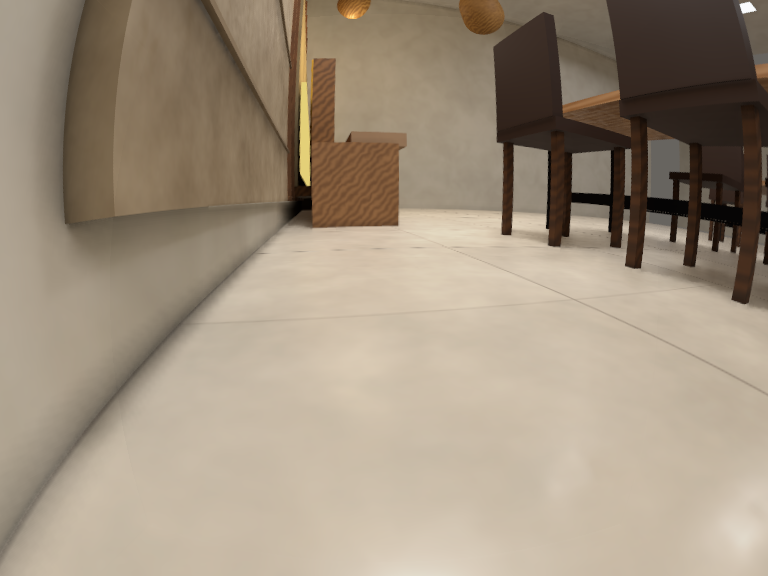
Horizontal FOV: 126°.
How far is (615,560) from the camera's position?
102mm

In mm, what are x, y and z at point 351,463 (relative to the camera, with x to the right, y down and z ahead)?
(-19, 105, 190)

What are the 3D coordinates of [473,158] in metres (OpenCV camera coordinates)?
(1.447, -2.094, 5.258)

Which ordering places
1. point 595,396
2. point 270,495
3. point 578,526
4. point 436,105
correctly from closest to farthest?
point 578,526
point 270,495
point 595,396
point 436,105

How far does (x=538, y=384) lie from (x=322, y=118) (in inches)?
69.69

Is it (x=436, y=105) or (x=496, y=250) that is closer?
(x=496, y=250)

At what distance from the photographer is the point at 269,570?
113 millimetres

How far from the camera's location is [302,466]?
0.609ft

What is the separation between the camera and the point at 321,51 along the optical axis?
4380mm

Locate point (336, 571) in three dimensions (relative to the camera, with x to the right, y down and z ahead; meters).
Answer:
(-0.021, 0.124, 0.117)

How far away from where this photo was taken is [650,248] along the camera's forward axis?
1318 millimetres

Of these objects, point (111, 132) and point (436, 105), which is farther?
point (436, 105)

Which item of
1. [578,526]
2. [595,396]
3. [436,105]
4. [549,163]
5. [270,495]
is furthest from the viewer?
[436,105]

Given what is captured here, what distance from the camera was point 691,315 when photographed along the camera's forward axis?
0.420m

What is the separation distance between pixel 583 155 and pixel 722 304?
21.592 ft

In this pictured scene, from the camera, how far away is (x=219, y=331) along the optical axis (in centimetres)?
39.0

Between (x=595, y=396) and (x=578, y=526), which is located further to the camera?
(x=595, y=396)

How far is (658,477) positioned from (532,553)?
104 mm

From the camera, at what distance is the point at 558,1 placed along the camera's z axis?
3706 mm

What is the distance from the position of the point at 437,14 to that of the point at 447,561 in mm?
6456

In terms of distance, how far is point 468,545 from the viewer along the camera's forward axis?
0.425ft

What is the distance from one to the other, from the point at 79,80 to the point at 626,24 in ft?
3.807

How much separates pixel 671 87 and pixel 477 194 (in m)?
5.058
